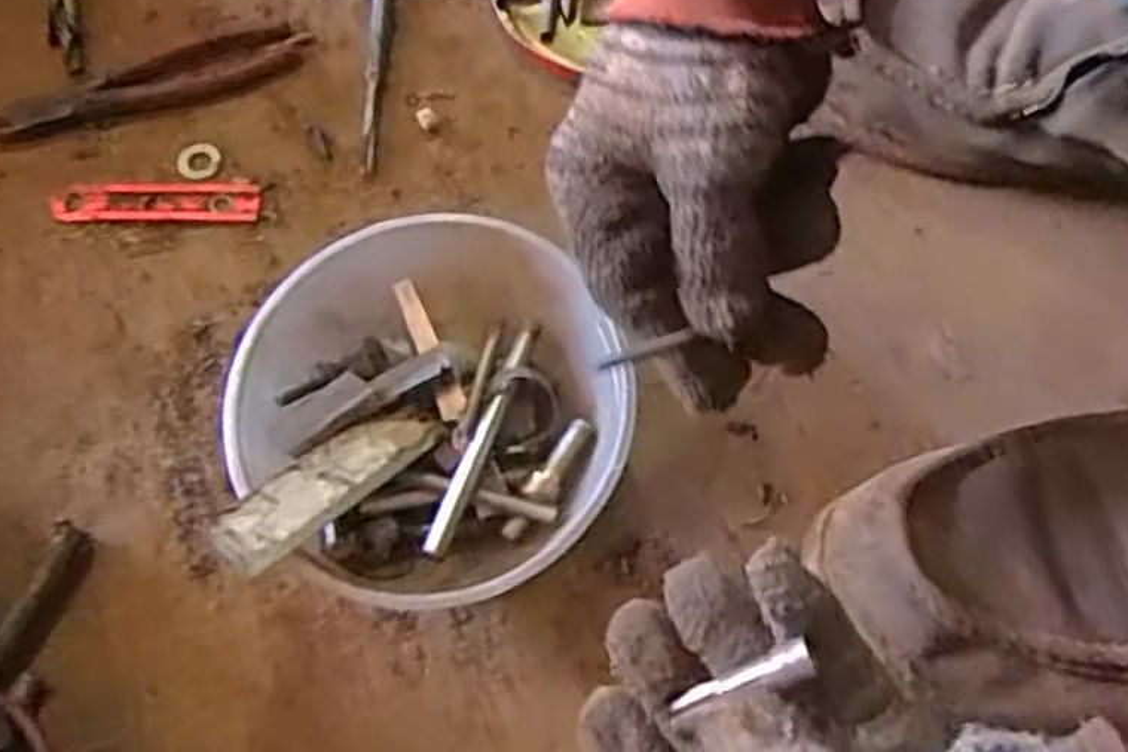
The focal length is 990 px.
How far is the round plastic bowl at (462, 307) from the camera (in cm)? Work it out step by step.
Edges: (221, 411), (638, 411)
Real size ≈ 18.6 cm
Size in the image = 638 − 221 = 417 px
Distance from the camera = focal length × real size ÷ size in the image = 990 × 18.6 ÷ 417 = 44.2 cm
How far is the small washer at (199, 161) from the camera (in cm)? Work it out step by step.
Edges: (175, 161), (223, 161)
Real size ≈ 2.6 cm
Size in the image = 223 − 175 = 48 px
Distance from the camera = focal length × real size ÷ size in the image = 990 × 2.6 ÷ 48 = 53.6 cm
